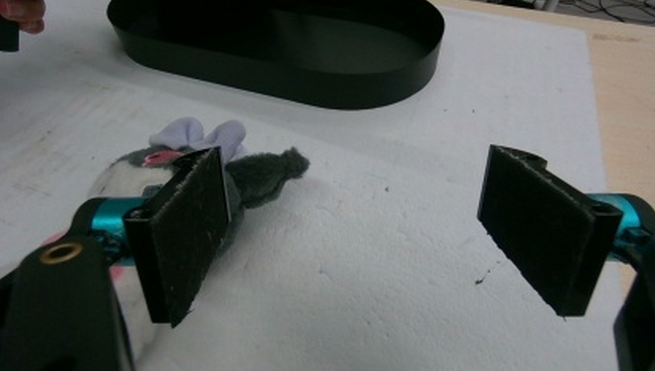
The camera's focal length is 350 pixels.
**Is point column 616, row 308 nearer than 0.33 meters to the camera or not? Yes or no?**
Yes

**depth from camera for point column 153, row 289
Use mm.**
The depth is 71 millimeters.

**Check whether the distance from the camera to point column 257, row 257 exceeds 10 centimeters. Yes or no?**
Yes

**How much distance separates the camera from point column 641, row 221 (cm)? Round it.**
8 centimeters, roughly.

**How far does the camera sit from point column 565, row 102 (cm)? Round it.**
About 26 centimeters from the camera.

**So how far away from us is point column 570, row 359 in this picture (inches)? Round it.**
Roughly 6 inches.

